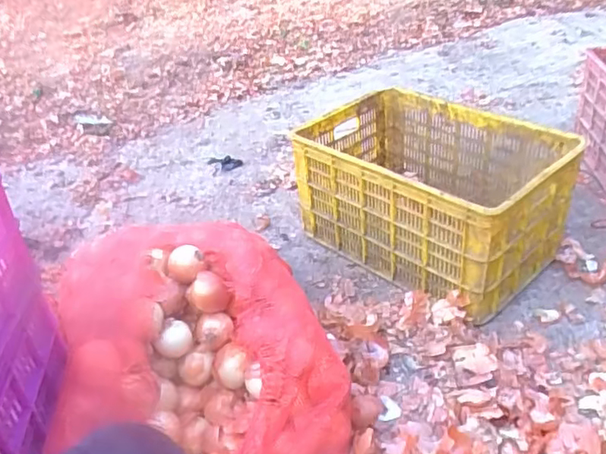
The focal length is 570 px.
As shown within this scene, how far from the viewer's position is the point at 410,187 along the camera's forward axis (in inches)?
41.33

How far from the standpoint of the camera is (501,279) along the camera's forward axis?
1.05 metres

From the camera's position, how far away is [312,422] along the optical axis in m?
0.89

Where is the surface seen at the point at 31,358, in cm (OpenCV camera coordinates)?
(-40.8, 19.8, 85.3)

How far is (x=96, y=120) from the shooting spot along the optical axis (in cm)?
202.0

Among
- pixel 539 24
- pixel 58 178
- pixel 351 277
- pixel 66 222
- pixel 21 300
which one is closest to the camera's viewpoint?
pixel 21 300

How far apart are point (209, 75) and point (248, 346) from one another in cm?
168.3

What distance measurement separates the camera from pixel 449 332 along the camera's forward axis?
107.7 centimetres

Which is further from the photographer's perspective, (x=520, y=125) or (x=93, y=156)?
(x=93, y=156)

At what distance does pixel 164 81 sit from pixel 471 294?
171.8 cm

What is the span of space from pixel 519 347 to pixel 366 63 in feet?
5.55

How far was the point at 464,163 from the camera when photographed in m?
1.38

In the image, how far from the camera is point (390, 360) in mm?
1042

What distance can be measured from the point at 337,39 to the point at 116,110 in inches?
42.26

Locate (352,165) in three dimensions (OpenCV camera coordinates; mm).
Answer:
(100, -123, 1142)

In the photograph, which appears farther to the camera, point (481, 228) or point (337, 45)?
point (337, 45)

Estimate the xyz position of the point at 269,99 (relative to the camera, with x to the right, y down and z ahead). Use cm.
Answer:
(-12.2, -47.3, 209.6)

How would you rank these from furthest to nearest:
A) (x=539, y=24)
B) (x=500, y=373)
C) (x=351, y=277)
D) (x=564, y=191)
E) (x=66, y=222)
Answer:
(x=539, y=24) > (x=66, y=222) > (x=351, y=277) > (x=564, y=191) > (x=500, y=373)

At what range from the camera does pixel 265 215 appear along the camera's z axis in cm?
148.3

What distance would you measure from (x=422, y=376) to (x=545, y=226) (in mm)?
409

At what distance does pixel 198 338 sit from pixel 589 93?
1214mm

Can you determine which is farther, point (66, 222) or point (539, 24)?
point (539, 24)

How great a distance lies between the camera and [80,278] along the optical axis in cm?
106.8
